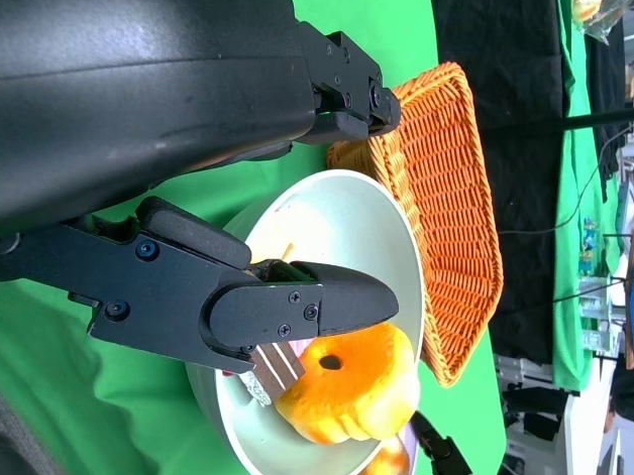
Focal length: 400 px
camera to the bowl at (348, 237) distance pls
Measure in cm. Digits only.
33.5
Determine whether the spot at (14, 304) or the spot at (530, 188) is closer to the camera.
spot at (14, 304)
Work out how far the spot at (578, 99) is from the camera's viewpoint. Measure in cm. Digits only.
78.5
What is the true 3D distance from the spot at (578, 99) to the bowl at (348, 237) in cm? Digits only.
73.4
When you look at this picture and think about how far things are from the camera, which would you say is nearer, the spot at (453, 266) or the spot at (280, 395)?
spot at (280, 395)
The spot at (492, 21) and the spot at (611, 237): which is further from the camera?
spot at (611, 237)
